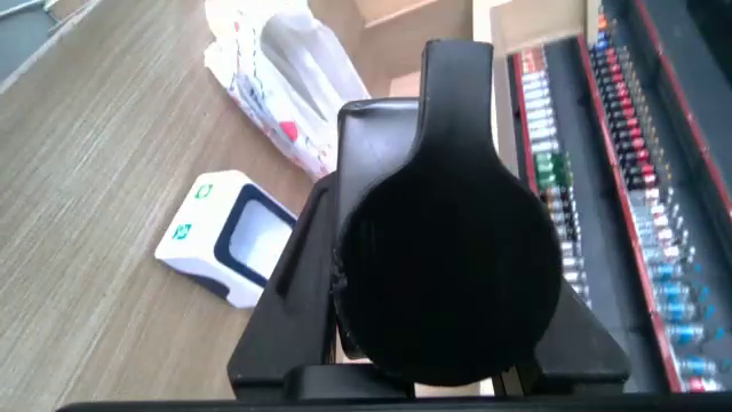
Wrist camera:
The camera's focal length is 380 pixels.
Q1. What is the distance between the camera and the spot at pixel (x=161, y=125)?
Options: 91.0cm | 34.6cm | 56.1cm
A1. 34.6cm

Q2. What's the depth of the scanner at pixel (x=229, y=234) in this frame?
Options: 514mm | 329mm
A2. 329mm

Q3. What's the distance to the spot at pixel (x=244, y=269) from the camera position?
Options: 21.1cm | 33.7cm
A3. 33.7cm

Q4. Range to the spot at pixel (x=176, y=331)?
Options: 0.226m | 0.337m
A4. 0.337m

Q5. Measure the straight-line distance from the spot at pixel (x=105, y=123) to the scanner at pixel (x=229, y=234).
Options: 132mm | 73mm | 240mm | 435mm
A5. 132mm

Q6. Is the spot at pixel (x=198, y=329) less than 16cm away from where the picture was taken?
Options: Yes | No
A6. No

